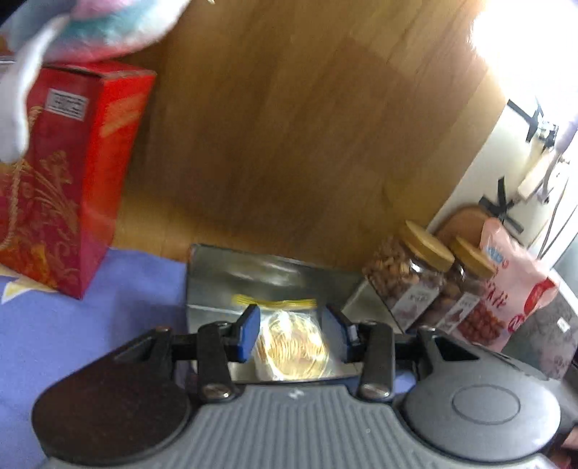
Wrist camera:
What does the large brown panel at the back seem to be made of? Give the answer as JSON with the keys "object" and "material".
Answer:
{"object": "large brown panel", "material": "wood"}
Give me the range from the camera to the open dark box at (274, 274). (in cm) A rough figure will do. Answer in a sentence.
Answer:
The photo places the open dark box at (274, 274) at a depth of 26 centimetres.
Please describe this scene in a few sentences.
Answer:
A dark gripper with blue-tipped fingers reaches toward an open container holding a pale, wrapped item. The container sits on a blue surface, with a red patterned box to the left and a large brown panel behind. On the right are jars with brown contents, a pink and white bag, and some metal clamps or tools.
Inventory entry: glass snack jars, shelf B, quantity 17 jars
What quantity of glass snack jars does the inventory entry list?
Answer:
17 jars
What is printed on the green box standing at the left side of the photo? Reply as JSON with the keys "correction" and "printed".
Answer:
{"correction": "The box at the left is red, not green", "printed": "a gold pattern and a white label with a barcode-like print"}
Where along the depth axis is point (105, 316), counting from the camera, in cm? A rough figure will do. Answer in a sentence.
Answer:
The distance between the lens and point (105, 316) is 20 centimetres.
